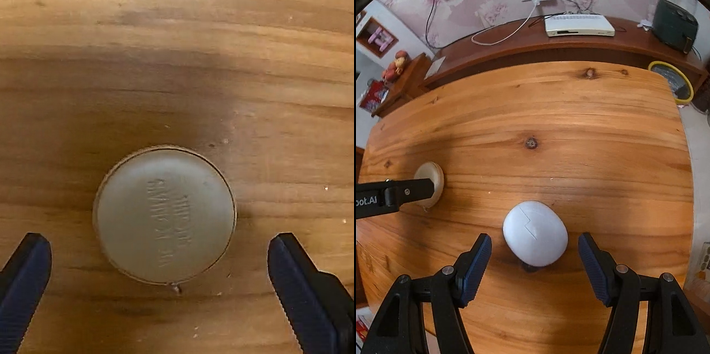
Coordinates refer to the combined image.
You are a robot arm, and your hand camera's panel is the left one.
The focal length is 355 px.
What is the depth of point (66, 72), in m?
0.136
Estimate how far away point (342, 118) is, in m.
0.144
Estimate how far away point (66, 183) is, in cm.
13.8
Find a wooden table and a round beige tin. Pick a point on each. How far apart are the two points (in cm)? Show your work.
Wooden table: at (97, 2), depth ≈ 13.6 cm
Round beige tin: at (163, 213), depth ≈ 12.4 cm
Gap in the image plane ≈ 8.7 cm
Depth gap = 13.6 − 12.4 = 1.2 cm
Total distance = √(gap in the image plane² + depth gap²) = √(8.7² + 1.2²) = 8.8 cm
